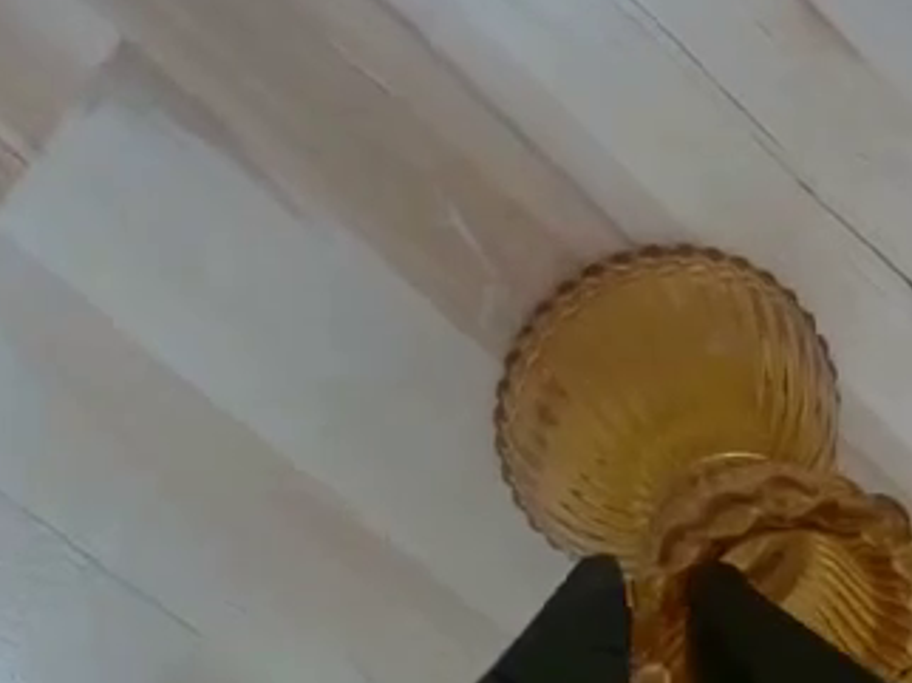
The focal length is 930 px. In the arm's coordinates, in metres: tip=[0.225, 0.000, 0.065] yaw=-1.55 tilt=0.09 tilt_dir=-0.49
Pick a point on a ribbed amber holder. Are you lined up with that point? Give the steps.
Ribbed amber holder: at (669, 378)
Going straight down, the gripper lands at: (613, 455)
Error right in the picture ≈ 0.010 m
Error up in the picture ≈ 0.013 m
Picture right, in the arm's axes = (cos(yaw), sin(yaw)) = (cos(-1.55), sin(-1.55)) = (0.021, -1.000)
Picture up, in the arm's axes = (-sin(yaw), cos(yaw)) = (1.000, 0.021)
Move = error right · picture right + error up · picture up = 0.010 · (0.021, -1.000) + 0.013 · (1.000, 0.021) = (0.013, -0.010) m
Goal = tip + move = (0.225, 0.000) + (0.013, -0.010) = (0.238, -0.010) m
Distance to move = √(0.013² + (-0.010)²) = 0.016 m
Lined up (within 0.02 m)? 0.016 < 0.02, so yes
